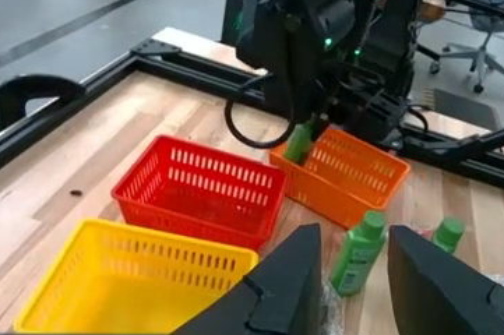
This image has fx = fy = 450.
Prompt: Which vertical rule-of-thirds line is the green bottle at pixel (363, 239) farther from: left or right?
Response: Left.

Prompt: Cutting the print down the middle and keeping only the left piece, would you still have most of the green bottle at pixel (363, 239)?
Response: No.

